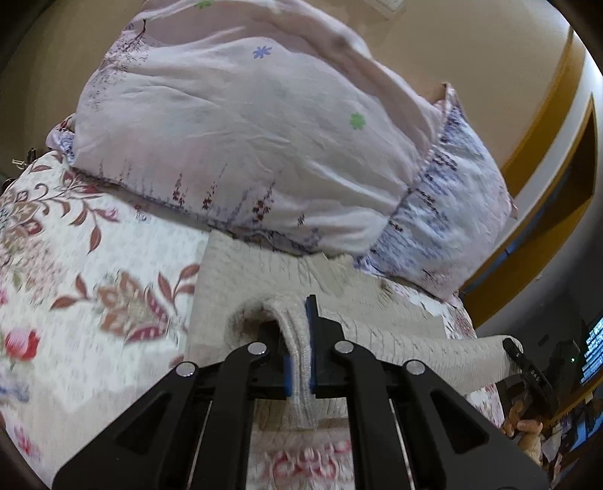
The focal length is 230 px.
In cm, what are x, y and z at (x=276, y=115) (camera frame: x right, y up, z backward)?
(-2.4, 13.4, -21.0)

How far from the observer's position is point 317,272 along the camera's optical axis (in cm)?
32.0

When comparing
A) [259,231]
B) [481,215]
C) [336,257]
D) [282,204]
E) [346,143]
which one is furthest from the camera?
[481,215]

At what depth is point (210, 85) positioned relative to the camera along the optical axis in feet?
0.590

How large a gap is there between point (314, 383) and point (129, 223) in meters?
0.265

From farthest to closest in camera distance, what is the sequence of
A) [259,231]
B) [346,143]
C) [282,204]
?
[259,231]
[282,204]
[346,143]

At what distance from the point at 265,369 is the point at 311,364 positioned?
0.055 feet

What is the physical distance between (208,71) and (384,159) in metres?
0.246

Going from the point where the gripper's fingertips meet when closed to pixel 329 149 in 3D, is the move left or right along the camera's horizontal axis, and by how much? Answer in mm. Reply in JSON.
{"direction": "right", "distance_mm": 34}

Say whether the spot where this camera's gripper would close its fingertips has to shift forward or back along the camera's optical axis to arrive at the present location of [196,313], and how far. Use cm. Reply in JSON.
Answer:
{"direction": "forward", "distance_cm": 6.2}

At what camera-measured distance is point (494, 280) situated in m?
1.326

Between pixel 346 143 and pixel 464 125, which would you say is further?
pixel 464 125

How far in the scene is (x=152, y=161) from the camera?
0.204 metres

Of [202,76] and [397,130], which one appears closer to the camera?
[202,76]

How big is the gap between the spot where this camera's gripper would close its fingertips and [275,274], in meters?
0.162

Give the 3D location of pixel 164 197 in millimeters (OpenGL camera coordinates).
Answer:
(-166, 60, -244)

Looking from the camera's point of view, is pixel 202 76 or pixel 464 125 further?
pixel 464 125

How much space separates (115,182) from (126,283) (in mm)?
141

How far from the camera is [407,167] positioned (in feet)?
1.071

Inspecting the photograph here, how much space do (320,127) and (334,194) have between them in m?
0.091

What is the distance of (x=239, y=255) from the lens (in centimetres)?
26.6

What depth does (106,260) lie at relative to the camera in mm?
174

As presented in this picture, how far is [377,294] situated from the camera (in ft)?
1.312

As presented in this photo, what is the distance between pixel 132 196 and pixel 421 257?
0.534 meters

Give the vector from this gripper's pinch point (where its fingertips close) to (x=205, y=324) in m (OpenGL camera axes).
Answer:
(-0.084, -0.035, -0.056)

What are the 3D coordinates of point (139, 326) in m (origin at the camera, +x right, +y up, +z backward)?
(-0.141, -0.070, -0.159)

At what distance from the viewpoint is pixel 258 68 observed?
0.182 metres
